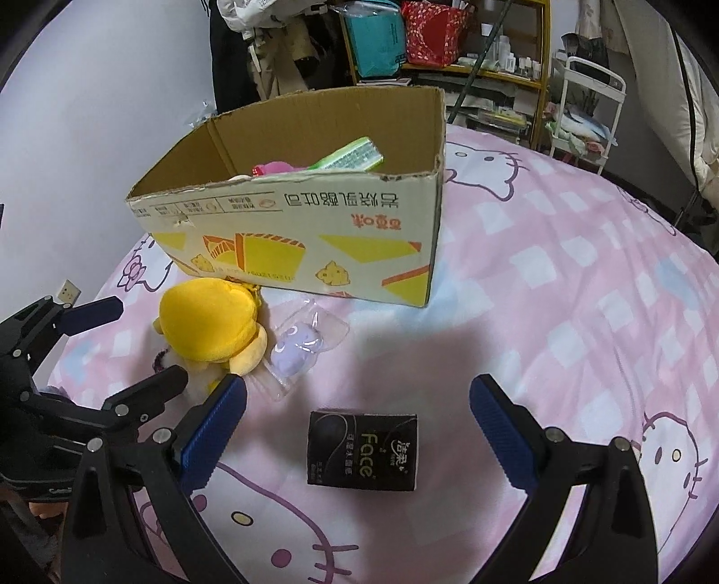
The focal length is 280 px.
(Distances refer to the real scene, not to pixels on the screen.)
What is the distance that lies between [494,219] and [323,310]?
0.18 meters

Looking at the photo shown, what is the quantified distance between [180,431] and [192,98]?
4.175 ft

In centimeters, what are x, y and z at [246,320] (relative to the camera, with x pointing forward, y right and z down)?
(18.7, -7.9, 1.6)

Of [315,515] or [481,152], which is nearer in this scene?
[315,515]

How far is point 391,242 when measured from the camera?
0.468ft

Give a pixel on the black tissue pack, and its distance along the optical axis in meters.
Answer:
(363, 449), 0.139 meters

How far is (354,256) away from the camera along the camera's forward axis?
160 mm

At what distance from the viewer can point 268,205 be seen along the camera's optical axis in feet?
0.45

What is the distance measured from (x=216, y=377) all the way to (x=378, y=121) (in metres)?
0.25

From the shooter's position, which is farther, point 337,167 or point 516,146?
point 516,146

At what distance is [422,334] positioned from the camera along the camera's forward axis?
7.40 inches

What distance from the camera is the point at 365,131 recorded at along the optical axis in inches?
8.66

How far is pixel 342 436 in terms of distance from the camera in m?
0.14

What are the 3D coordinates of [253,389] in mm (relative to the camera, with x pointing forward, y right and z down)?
(185, -76, 67)

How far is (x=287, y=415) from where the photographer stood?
171 mm

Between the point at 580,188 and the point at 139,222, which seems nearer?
the point at 139,222

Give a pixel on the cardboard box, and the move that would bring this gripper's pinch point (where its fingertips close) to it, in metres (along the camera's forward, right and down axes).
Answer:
(315, 234), offset (0.021, -0.025, -0.072)

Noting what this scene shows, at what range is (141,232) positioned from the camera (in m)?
0.89

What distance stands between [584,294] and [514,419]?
18.2 centimetres
